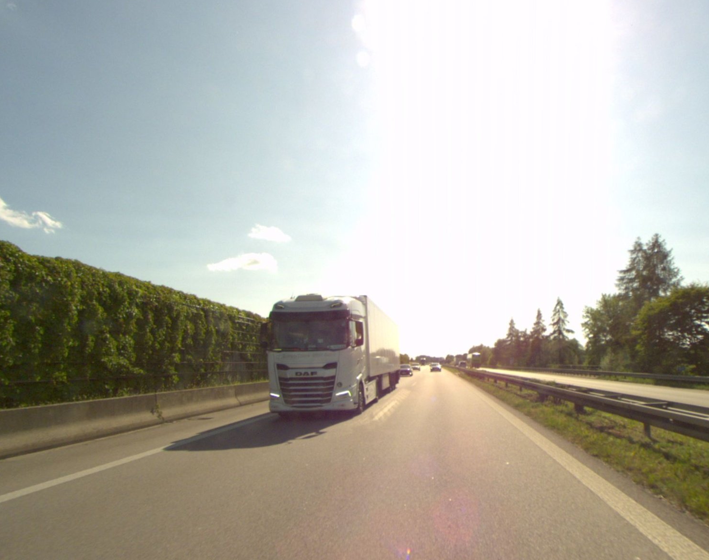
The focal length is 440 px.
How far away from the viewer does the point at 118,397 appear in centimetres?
1506

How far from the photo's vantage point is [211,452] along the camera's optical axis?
9025 mm

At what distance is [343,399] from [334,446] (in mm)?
3443

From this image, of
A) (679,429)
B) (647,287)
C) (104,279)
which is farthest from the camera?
(647,287)

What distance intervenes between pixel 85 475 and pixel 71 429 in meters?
3.38

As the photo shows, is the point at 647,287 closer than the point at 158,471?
No

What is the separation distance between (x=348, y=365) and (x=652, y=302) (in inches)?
1407

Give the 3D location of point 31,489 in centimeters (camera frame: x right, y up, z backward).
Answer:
(-466, -315, -700)

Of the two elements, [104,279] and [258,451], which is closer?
[258,451]

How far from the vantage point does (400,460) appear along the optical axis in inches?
275

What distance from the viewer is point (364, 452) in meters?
7.88

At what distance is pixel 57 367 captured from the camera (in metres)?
12.8

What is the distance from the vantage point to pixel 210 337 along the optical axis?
20.1 m

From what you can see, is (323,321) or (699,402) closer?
(323,321)

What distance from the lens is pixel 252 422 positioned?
13629 millimetres

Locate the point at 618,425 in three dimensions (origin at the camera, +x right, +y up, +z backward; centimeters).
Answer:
(485, -260, -698)

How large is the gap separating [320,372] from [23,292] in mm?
6949

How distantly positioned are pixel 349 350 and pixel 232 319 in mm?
11178

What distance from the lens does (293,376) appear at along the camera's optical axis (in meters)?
12.5

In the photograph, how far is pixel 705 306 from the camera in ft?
90.7

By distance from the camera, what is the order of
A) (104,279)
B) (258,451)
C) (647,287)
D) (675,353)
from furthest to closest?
(647,287) > (675,353) > (104,279) > (258,451)

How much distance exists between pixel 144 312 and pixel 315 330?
5720mm

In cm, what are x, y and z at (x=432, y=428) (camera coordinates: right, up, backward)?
(193, -362, -1013)
